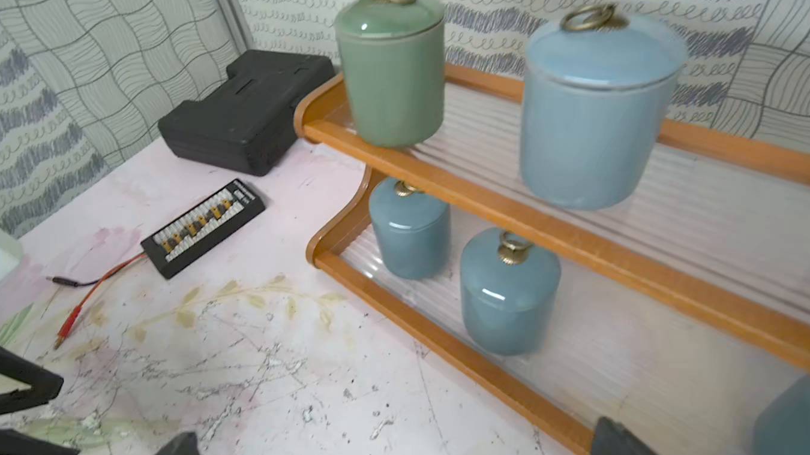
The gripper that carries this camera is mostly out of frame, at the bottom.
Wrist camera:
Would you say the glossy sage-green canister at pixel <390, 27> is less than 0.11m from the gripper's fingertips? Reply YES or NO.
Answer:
NO.
